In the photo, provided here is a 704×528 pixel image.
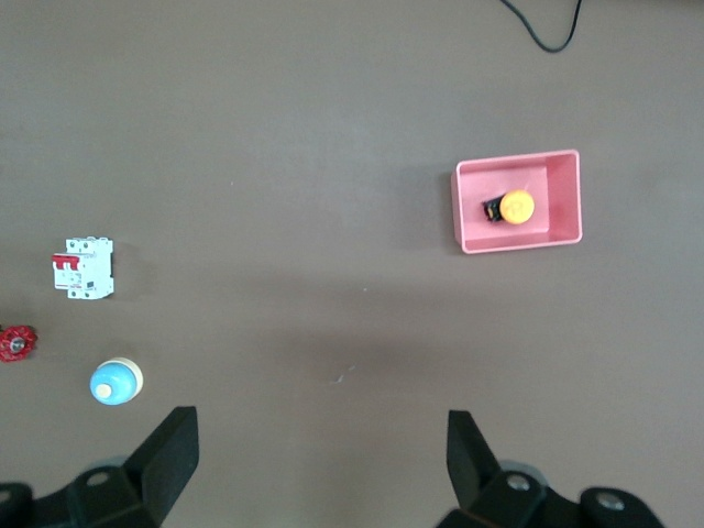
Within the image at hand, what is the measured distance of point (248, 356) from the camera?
601mm

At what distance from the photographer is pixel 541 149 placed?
1.847 ft

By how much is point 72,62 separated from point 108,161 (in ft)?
0.434

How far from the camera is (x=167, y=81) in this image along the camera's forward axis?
55.3 cm

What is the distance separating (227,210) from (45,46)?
31.2 centimetres

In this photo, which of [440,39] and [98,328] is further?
[98,328]

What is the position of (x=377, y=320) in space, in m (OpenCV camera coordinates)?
(0.032, 0.076, 0.593)

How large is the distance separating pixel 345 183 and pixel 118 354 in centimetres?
40.4

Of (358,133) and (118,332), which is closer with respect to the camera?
(358,133)

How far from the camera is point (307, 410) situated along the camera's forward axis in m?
0.611

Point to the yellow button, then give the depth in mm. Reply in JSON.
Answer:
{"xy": [515, 207], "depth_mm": 491}

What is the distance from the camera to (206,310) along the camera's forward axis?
59.3cm

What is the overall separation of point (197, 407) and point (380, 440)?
0.268m

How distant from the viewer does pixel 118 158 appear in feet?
1.857

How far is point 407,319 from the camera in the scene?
0.593 meters

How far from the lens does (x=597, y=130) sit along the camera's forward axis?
0.559 meters

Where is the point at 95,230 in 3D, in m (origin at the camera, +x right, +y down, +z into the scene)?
(-0.356, -0.048, 0.579)
